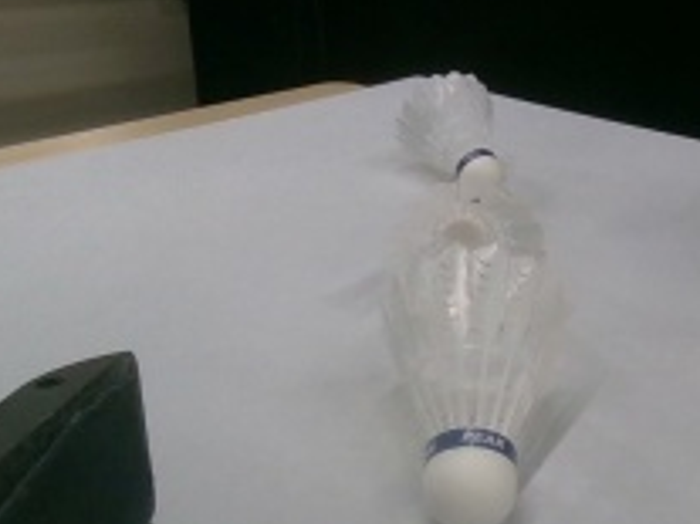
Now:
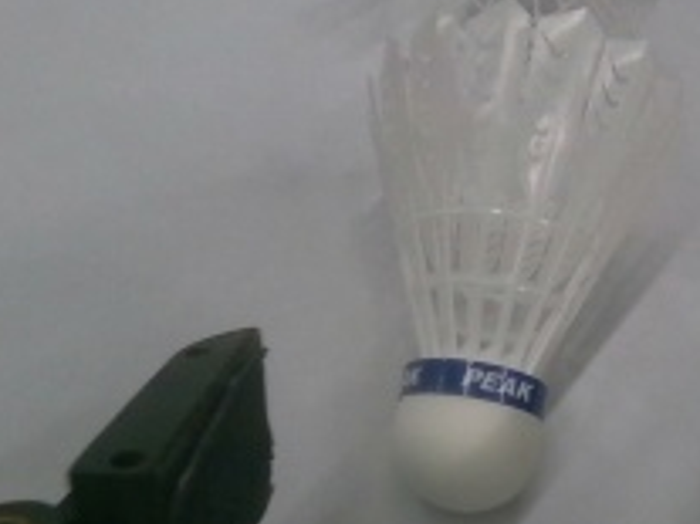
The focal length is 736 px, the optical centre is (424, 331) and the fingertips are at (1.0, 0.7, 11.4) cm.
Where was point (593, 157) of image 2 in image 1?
[516, 313]
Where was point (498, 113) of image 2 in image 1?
[459, 299]
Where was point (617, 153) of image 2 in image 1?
[530, 312]
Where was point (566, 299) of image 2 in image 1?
[517, 393]
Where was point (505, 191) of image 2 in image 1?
[470, 335]
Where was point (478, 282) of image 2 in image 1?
[462, 387]
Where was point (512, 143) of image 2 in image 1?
[470, 313]
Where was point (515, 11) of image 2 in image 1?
[461, 249]
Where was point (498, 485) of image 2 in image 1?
[495, 502]
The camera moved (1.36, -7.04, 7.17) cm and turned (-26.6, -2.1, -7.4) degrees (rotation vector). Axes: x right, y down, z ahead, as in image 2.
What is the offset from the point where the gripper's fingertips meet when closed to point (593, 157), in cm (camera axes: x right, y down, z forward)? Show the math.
Same point in image 1: (516, 313)
Lens distortion: small
With the camera's turn undone = (516, 313) rotated by (26.6, 2.1, 7.4) degrees = (584, -44)
Parallax in y = -44 - 157 = -201 px
Pixels from centre = -44 - 331 = -375 px
Depth = (focal length × move down - pixels from centre × move ahead) / parallax = (736 × (-7.04) - (-375) × 7.17) / (-201) = (-5181.44 - (-2688.75)) / (-201) = -2492.69 / (-201) = 12.4 cm
Right of the camera = (x - centre x) × depth / focal length = (593 - 424) × 12.4 / 736 = 2.8 cm
Down from the camera = (y - centre y) × depth / focal length = (157 - 331) × 12.4 / 736 = -2.9 cm
Offset = (right, down, depth) - fingertips = (2.8, -2.9, 12.4) - (1.0, 0.7, 11.4) = (1.8, -3.6, 1.0) cm
Is that point where the fingertips would close? no
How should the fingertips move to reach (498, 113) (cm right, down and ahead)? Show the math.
Same point in image 1: (459, 299)
Lens distortion: small
With the camera's turn undone = (459, 299) rotated by (26.6, 2.1, 7.4) degrees = (522, -70)
Parallax in y = -70 - 113 = -183 px
Pixels from centre = -70 - 331 = -401 px
Depth = (focal length × move down - pixels from centre × move ahead) / parallax = (736 × (-7.04) - (-401) × 7.17) / (-183) = (-5181.44 - (-2875.17)) / (-183) = -2306.27 / (-183) = 12.6 cm
Right of the camera = (x - centre x) × depth / focal length = (498 - 424) × 12.6 / 736 = 1.3 cm
Down from the camera = (y - centre y) × depth / focal length = (113 - 331) × 12.6 / 736 = -3.7 cm
Offset = (right, down, depth) - fingertips = (1.3, -3.7, 12.6) - (1.0, 0.7, 11.4) = (0.3, -4.4, 1.2) cm
Is that point where the fingertips would close? no
